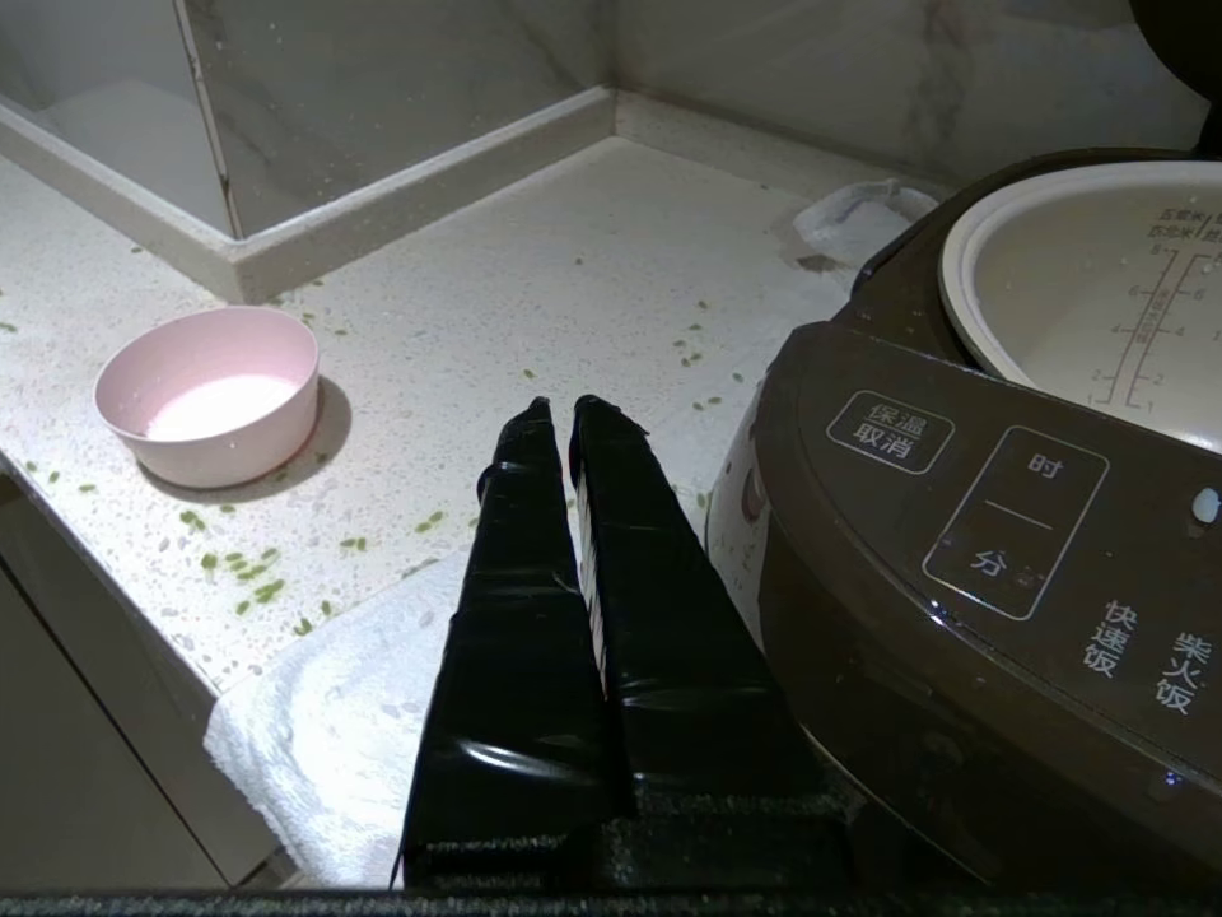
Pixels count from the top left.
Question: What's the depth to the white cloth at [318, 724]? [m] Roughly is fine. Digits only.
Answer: 0.34

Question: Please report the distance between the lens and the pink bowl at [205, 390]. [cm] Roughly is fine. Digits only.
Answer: 50

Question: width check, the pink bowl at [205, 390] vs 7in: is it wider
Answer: No.

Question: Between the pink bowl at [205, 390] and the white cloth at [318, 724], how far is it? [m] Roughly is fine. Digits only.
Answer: 0.25

